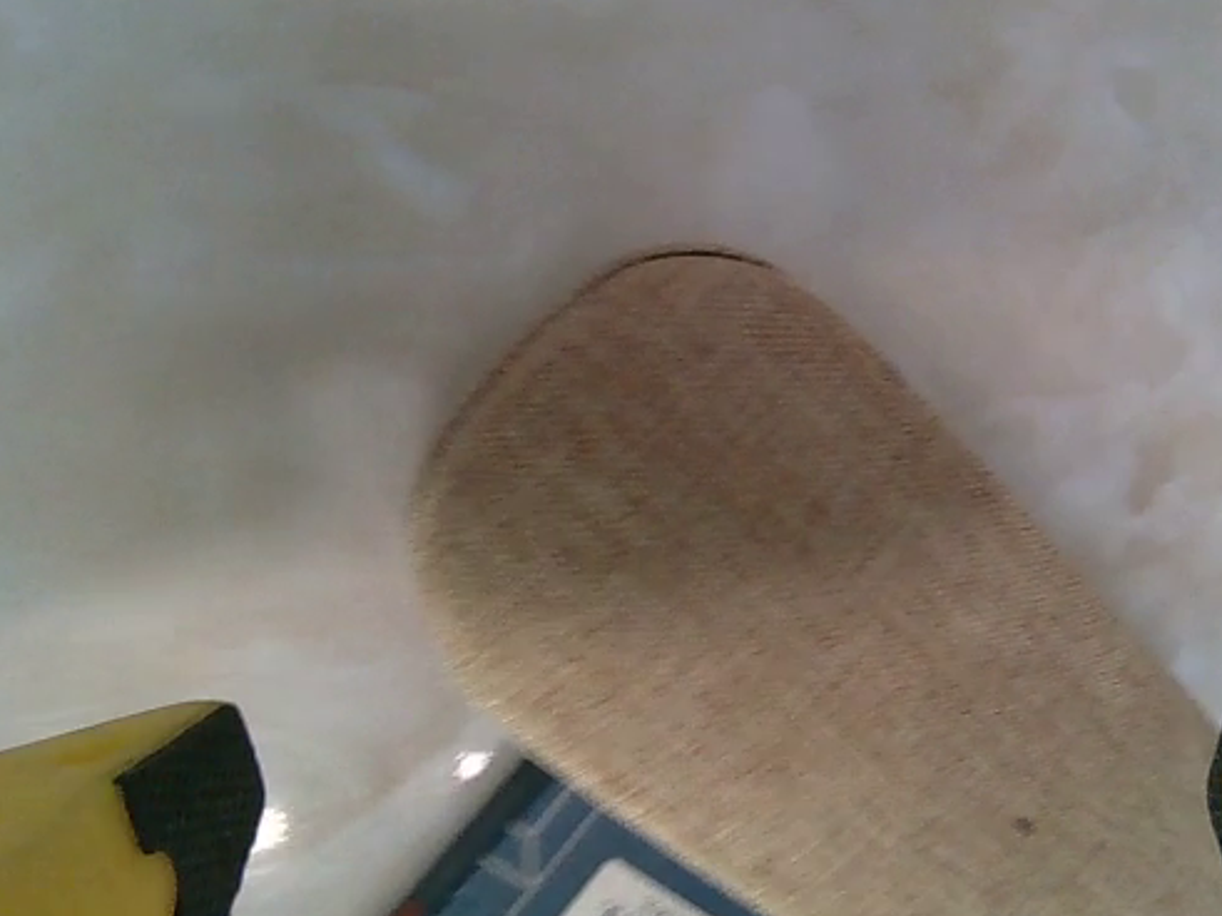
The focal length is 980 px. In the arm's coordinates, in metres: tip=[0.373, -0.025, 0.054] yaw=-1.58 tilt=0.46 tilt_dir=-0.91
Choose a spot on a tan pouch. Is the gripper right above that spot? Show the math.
Tan pouch: pixel (782, 596)
Spot straight below the gripper: (627, 599)
Error right in the picture ≈ 0.023 m
Error up in the picture ≈ -0.003 m
Picture right, in the arm's axes = (cos(yaw), sin(yaw)) = (cos(-1.58), sin(-1.58)) = (-0.009, -1.000)
Picture up, in the arm's axes = (-sin(yaw), cos(yaw)) = (1.000, -0.009)
Move = error right × picture right + error up × picture up = 0.023 × (-0.009, -1.000) + (-0.003) × (1.000, -0.009) = (-0.003, -0.023) m
Target = tip + move = (0.373, -0.025) + (-0.003, -0.023) = (0.370, -0.048) m
Distance to move = √((-0.003)² + (-0.023)²) = 0.023 m
Lined up (within 0.02 m)? 0.023 ≥ 0.02, so no
